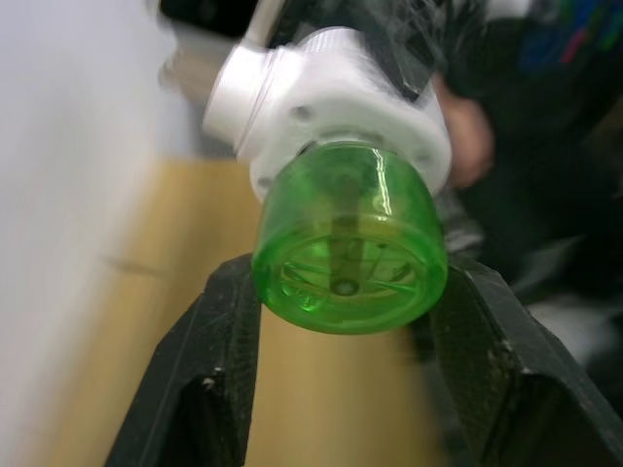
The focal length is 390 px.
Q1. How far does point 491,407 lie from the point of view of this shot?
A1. About 6.4cm

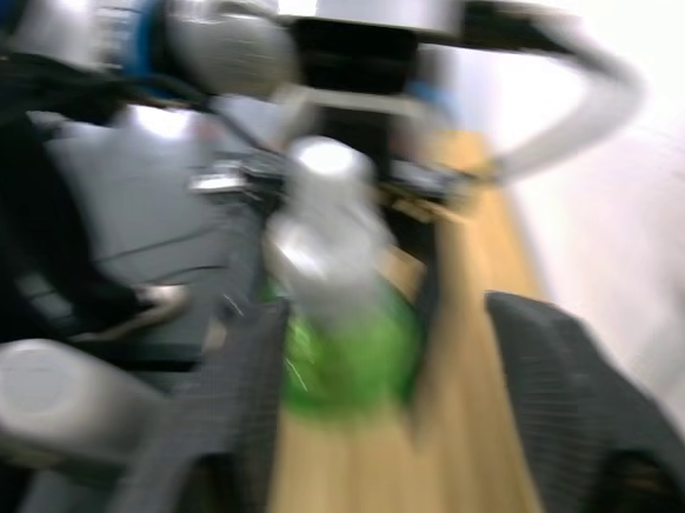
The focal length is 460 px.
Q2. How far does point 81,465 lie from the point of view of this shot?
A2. About 43.0cm

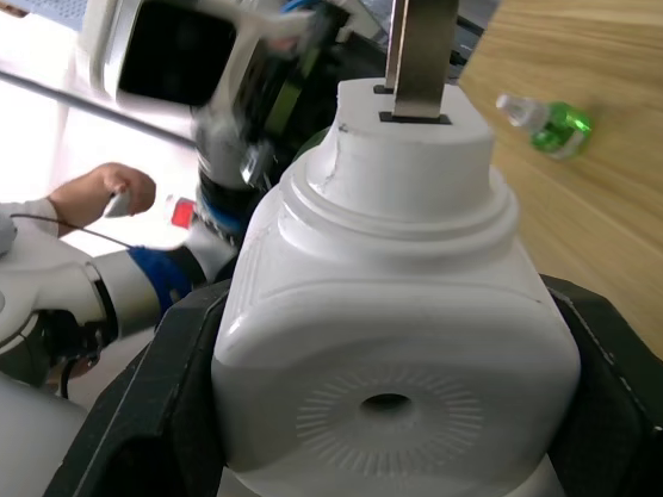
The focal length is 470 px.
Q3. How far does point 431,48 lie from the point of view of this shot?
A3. About 6.4cm

